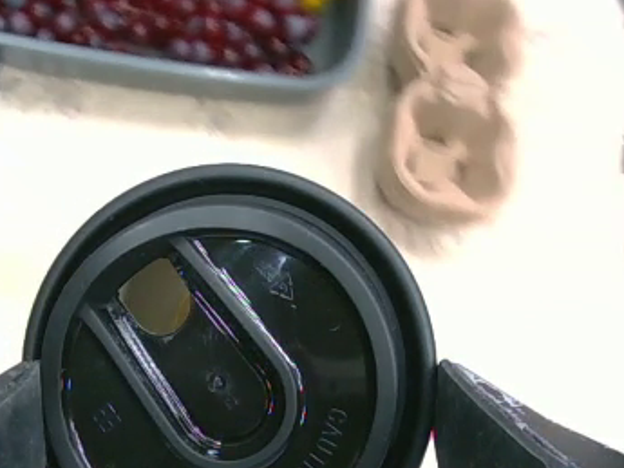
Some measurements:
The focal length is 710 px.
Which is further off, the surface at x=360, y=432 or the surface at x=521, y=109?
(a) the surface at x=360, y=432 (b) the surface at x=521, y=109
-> b
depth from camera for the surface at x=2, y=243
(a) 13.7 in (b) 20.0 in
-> b
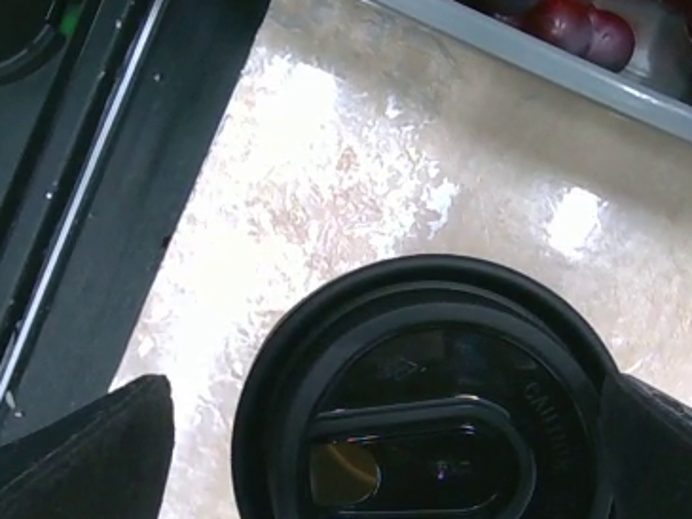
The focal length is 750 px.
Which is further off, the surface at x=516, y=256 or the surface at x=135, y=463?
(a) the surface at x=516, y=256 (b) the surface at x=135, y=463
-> a
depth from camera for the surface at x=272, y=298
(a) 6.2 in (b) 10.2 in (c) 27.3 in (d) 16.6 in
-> b
